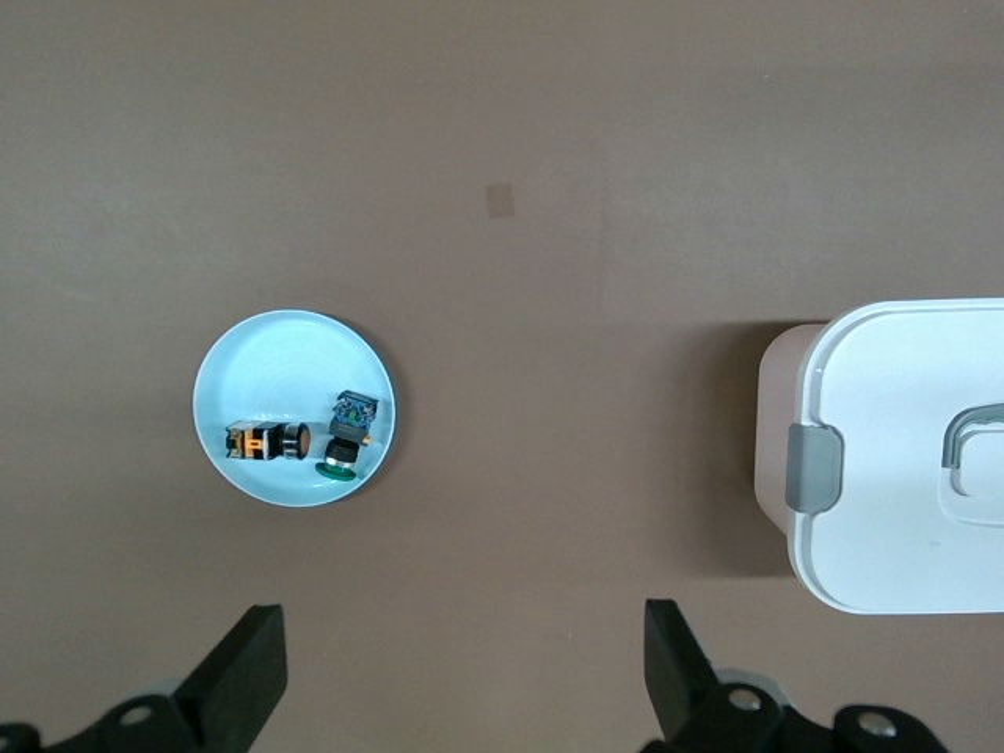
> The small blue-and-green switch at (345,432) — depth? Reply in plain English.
From where the picture was taken, the small blue-and-green switch at (345,432) is about 0.548m away.
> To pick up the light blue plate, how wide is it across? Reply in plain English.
The width across the light blue plate works out to 0.186m.
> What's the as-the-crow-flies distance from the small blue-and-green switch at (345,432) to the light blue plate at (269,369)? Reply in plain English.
Between the small blue-and-green switch at (345,432) and the light blue plate, the distance is 0.098m.
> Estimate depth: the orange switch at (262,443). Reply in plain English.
Judging by eye, the orange switch at (262,443) is 0.541m from the camera.
